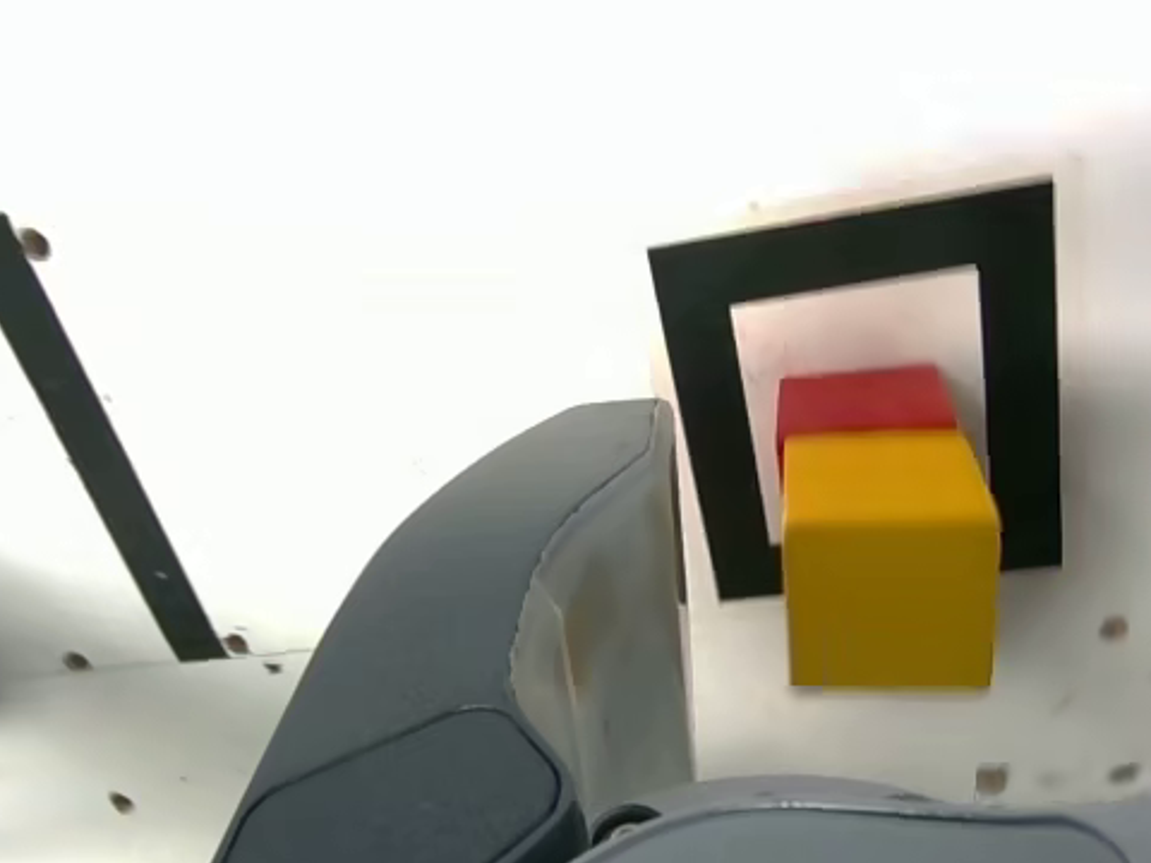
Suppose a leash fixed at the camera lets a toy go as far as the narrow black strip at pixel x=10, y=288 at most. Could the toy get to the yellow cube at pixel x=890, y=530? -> Yes.
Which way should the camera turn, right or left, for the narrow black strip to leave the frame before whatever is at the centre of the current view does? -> Right.
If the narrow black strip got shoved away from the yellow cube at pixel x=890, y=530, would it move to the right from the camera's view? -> No.
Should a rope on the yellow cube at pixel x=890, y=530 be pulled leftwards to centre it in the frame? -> Yes.
